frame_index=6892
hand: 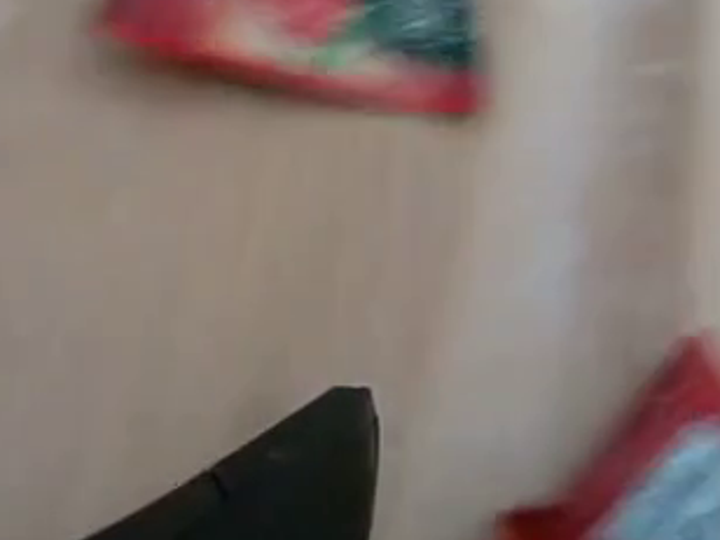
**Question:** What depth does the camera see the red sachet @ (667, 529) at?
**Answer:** about 10.6 centimetres

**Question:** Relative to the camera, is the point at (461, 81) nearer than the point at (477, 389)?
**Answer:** no

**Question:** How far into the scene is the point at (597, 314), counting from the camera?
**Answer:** about 13.0 centimetres

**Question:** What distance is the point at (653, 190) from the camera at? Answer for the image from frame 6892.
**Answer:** about 14.6 centimetres

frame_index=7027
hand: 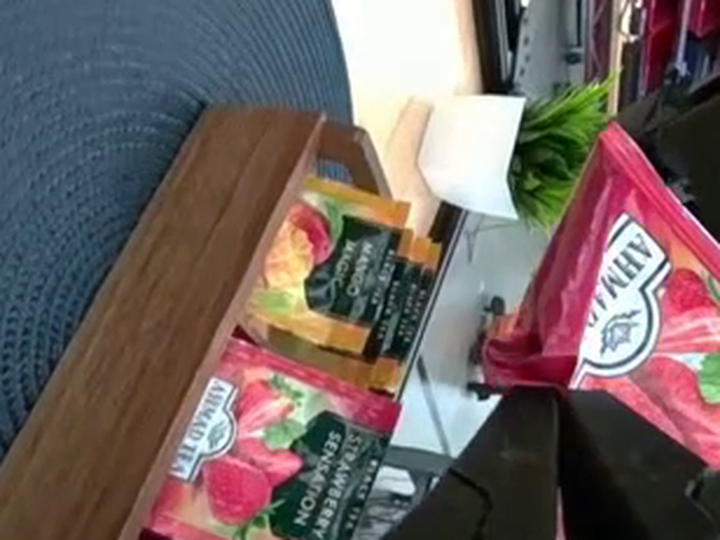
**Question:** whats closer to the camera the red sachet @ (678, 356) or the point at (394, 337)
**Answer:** the red sachet @ (678, 356)

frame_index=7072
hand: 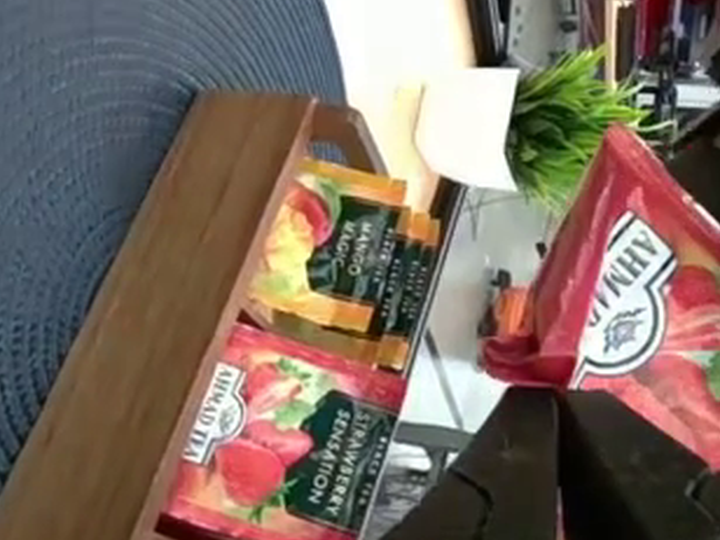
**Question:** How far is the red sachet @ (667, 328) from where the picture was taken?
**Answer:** about 11.1 centimetres

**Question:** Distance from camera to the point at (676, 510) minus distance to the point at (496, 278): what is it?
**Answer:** about -410.9 centimetres

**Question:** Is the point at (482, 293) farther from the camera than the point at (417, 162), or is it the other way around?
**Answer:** the point at (482, 293)

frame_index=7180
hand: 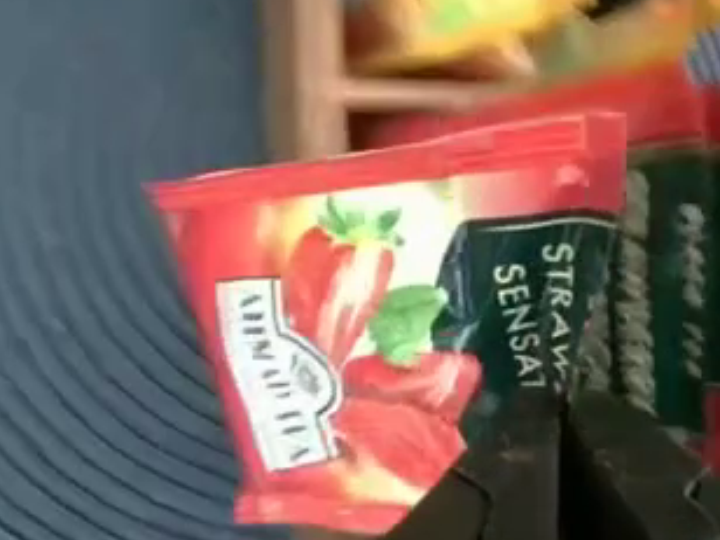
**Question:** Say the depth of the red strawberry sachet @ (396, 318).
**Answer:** about 10.5 centimetres

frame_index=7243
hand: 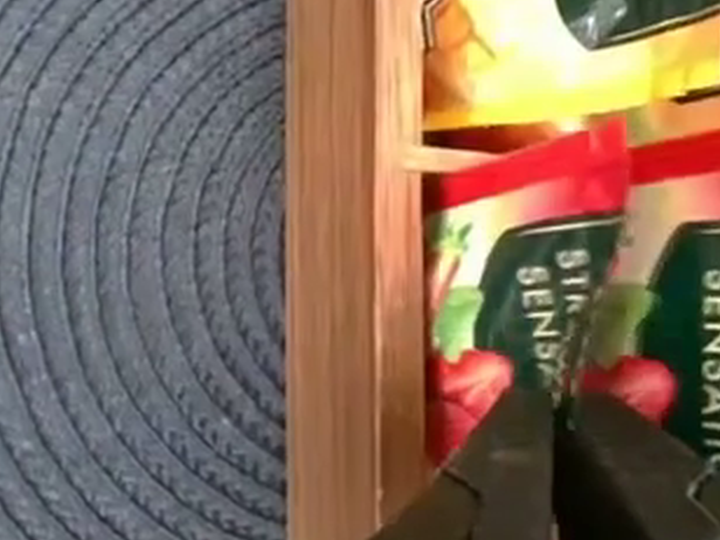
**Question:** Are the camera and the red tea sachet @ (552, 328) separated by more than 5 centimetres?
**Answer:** yes

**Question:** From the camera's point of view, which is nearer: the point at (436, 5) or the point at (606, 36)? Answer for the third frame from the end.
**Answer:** the point at (436, 5)

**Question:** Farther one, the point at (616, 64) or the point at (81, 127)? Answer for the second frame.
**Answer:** the point at (616, 64)

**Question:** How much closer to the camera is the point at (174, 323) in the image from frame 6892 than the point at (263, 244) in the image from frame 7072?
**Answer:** 14.4 centimetres

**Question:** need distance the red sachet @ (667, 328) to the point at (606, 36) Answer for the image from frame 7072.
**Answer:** about 244.5 centimetres

